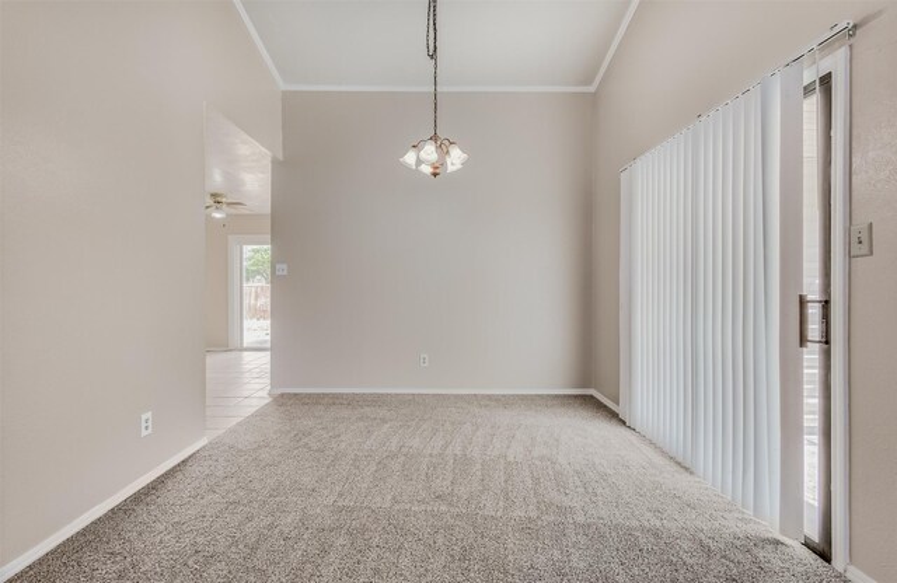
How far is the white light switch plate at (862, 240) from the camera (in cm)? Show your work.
Edges: (860, 223), (861, 257)
True size ≈ 11.7 cm
Apparent size = sqrt((861 - 860)^2 + (257 - 223)^2) = 34 px
Focal length ≈ 440 px
Distance = focal length * true size / apparent size = 440 * 11.7 / 34 = 151.4 cm
